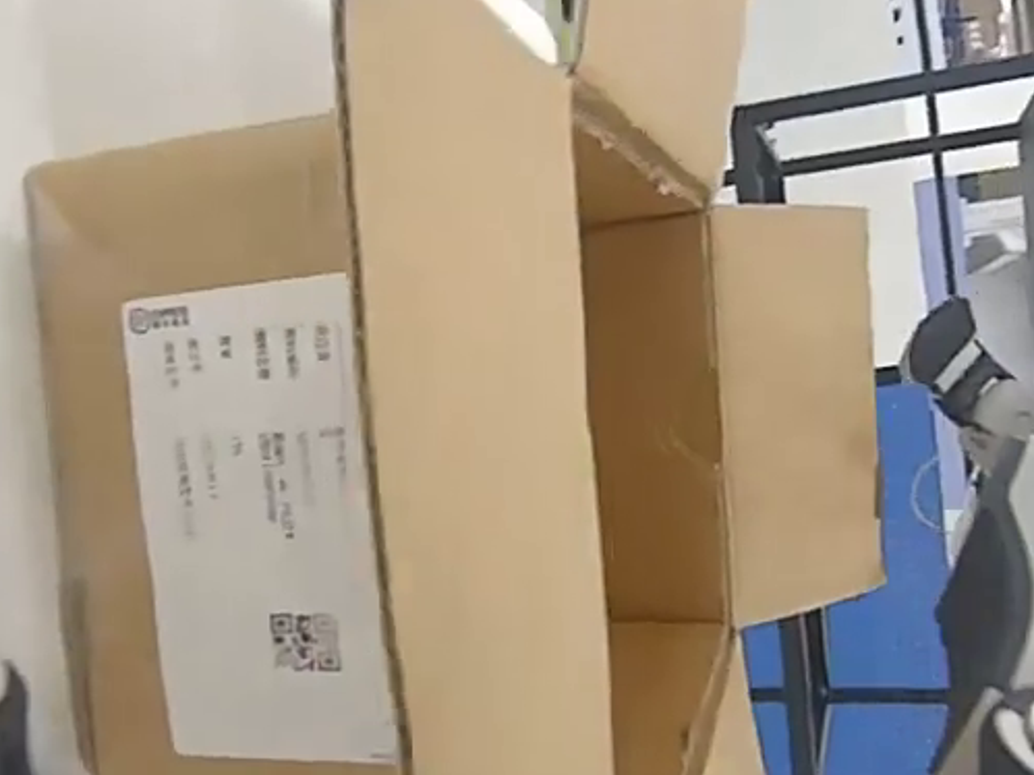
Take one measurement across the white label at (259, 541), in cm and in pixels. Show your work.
True size: about 12.3 cm
Endpoints: (233, 289), (282, 759)
Size in the image = sqrt((282 - 233)^2 + (759 - 289)^2) = 473 px
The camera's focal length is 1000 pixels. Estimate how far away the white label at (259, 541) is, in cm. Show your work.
Depth = focal length * true size / size in the image = 1000 * 12.3 / 473 = 26.0 cm
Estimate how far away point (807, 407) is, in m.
0.562
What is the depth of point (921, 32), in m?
2.909
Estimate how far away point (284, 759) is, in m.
0.259
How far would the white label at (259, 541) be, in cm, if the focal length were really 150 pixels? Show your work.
Depth = focal length * true size / size in the image = 150 * 12.3 / 473 = 3.9 cm
